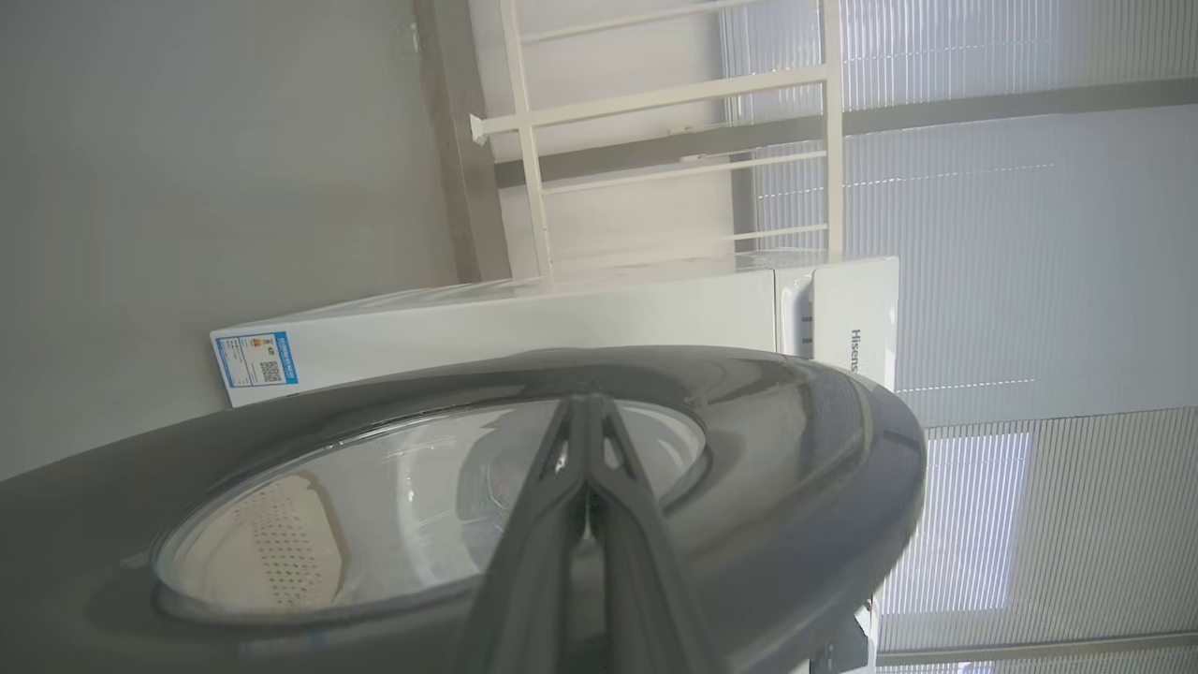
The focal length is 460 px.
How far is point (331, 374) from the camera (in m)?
0.526
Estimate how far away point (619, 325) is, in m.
0.457
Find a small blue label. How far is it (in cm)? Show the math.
Position in the image: (255, 354)
Endpoints: (254, 334), (259, 386)
Apparent span = √((259 - 254)² + (386 - 334)²) = 52 px
Real span ≈ 6.4 cm
Distance from the camera = focal length · real span / apparent span = 460 · 6.4 / 52 = 56.6 cm
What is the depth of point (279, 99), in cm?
64.2
